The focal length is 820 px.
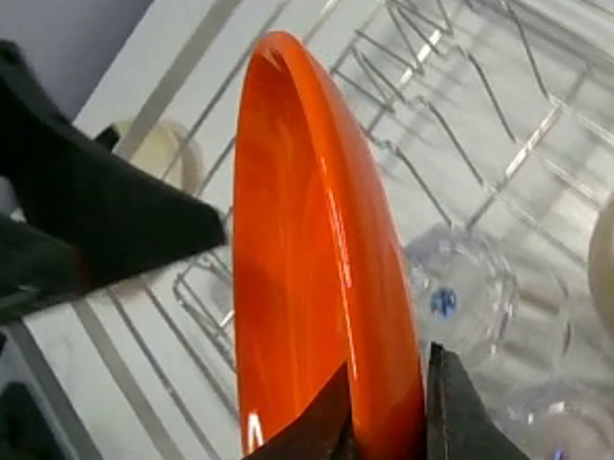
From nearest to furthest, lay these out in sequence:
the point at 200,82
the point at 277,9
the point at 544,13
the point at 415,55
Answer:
1. the point at 544,13
2. the point at 415,55
3. the point at 277,9
4. the point at 200,82

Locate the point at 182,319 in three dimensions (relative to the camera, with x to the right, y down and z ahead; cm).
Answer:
(-9.0, 6.6, 62.0)

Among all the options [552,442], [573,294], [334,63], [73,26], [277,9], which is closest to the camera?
[552,442]

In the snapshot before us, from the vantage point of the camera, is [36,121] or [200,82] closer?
[36,121]

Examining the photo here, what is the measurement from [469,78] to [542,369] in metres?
0.238

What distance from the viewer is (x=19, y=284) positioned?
0.219 meters

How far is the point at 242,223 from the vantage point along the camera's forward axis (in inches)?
9.05

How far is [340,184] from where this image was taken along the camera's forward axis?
0.393 ft

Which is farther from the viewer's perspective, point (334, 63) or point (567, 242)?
point (334, 63)

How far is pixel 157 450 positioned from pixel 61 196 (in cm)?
33.5

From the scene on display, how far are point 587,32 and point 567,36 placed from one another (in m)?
0.013

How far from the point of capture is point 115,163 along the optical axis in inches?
11.83

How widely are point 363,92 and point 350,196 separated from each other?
1.515 feet

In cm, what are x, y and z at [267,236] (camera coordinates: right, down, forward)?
(-1.0, 0.2, 22.4)

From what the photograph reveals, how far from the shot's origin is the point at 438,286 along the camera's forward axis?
1.133 feet

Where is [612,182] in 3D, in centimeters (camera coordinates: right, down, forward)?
(16.5, -2.6, 42.6)

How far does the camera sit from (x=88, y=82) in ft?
2.718

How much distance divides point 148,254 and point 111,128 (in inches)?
18.18

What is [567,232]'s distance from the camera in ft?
1.428

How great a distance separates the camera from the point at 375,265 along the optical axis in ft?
0.366

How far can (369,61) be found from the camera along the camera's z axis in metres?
0.571

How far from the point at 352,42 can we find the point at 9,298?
41.0 centimetres

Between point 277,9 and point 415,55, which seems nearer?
point 415,55
